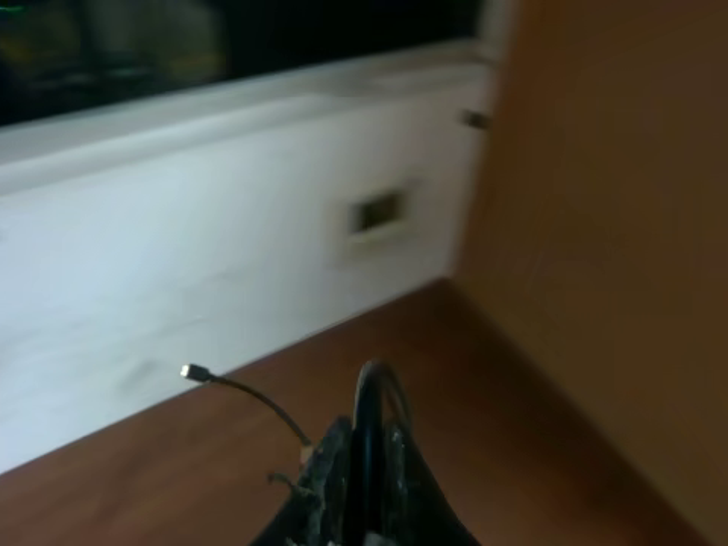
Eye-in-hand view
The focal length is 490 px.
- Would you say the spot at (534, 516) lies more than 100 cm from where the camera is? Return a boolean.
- false
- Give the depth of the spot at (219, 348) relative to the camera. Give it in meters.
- 0.665 m
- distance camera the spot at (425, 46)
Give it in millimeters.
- 607 mm
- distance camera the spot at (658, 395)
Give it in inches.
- 23.4 in
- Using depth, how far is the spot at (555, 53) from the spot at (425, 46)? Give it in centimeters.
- 15.4 cm
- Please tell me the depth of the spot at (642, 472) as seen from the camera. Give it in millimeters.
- 650 mm
